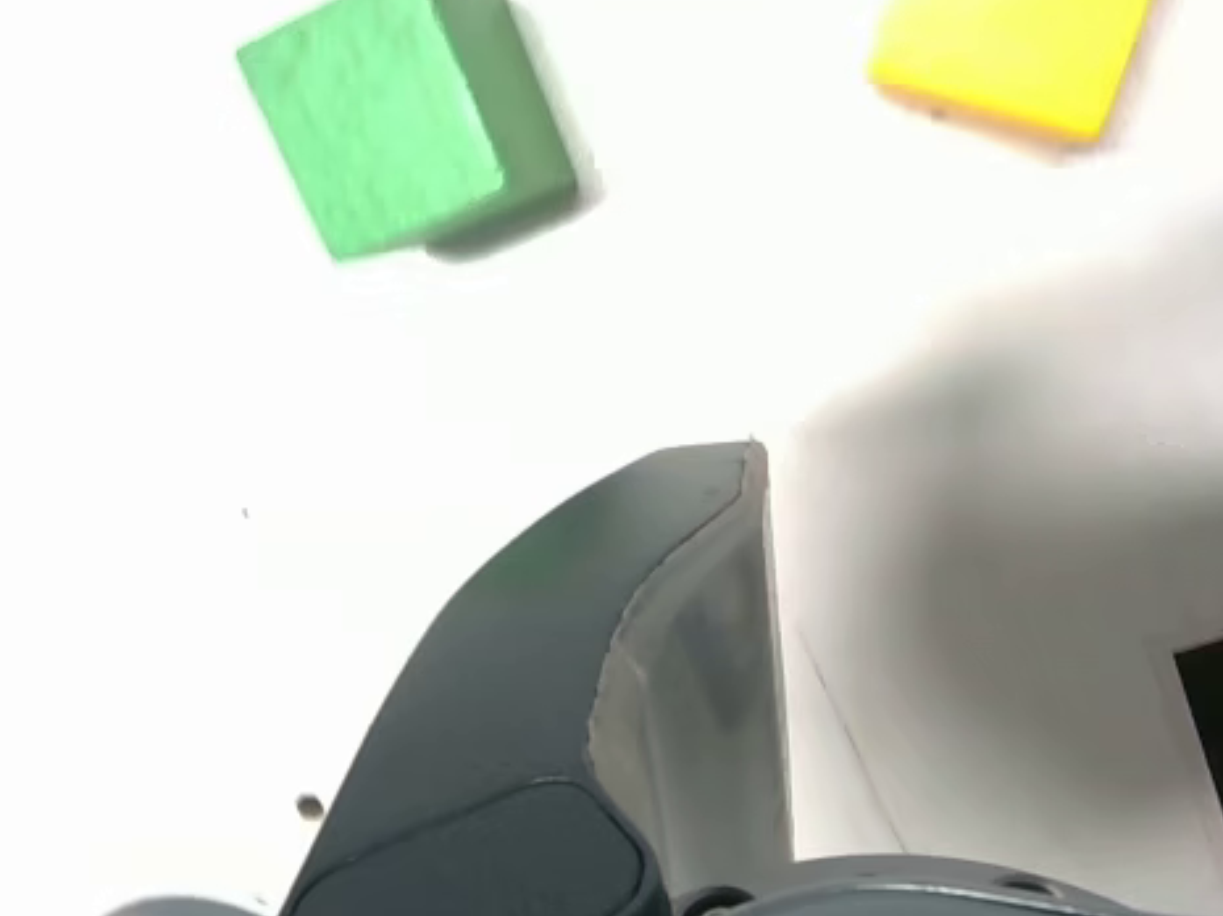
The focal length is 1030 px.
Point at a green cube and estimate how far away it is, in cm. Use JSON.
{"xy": [403, 101], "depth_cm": 17.8}
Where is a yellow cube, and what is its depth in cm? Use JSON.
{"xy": [1016, 9], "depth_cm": 16.2}
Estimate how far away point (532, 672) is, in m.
0.09
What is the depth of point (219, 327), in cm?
24.1
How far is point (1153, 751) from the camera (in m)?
0.25
